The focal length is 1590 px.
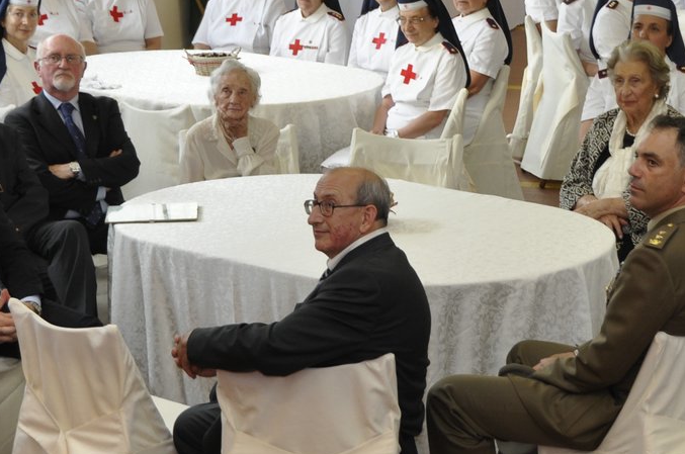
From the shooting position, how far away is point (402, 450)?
13.1ft

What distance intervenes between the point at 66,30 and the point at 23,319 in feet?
13.4

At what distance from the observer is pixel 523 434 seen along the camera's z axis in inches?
152

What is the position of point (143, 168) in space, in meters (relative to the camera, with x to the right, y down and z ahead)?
(-0.83, -0.25, 6.76)

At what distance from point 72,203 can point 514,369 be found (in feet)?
7.29

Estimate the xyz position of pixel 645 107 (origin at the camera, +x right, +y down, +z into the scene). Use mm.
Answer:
(1028, -406, 5360)

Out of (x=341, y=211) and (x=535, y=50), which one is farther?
(x=535, y=50)

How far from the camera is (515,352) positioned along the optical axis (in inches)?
165

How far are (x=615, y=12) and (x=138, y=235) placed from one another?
132 inches

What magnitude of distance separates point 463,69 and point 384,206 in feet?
9.98

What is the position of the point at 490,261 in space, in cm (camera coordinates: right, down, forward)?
(41, 10, 443)

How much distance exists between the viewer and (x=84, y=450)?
3893 millimetres

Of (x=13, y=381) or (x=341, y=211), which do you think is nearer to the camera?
(x=341, y=211)

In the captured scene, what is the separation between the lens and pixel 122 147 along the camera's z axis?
5.89 m

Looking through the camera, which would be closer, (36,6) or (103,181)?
(103,181)

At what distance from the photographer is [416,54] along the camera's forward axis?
6.86m

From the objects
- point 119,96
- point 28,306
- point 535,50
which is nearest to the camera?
point 28,306

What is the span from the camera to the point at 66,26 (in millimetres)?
7794

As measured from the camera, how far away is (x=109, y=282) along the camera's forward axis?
529cm

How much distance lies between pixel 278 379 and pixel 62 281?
1.77m

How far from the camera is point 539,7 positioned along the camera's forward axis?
8.26m

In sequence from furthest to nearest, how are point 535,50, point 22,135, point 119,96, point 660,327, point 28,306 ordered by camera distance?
point 535,50, point 119,96, point 22,135, point 28,306, point 660,327

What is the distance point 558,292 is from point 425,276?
0.37m
